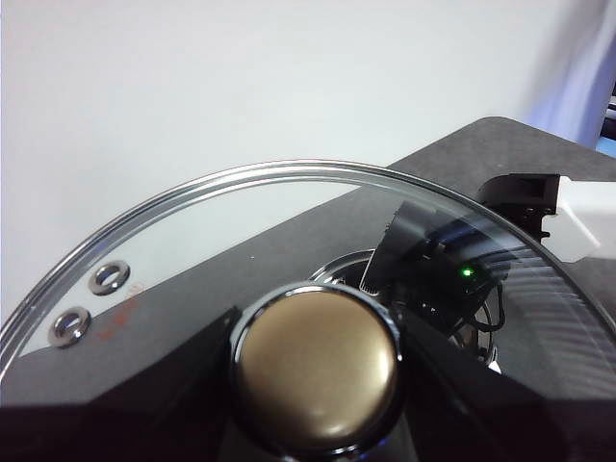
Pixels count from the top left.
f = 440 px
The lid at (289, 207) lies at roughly 0.716 metres from the camera.
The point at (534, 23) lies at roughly 1.058 metres from the camera.
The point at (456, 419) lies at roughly 0.083 metres from the camera.
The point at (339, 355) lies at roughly 0.099 metres from the camera.
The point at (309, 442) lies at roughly 0.089 metres from the camera.
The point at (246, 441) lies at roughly 0.104 metres from the camera.
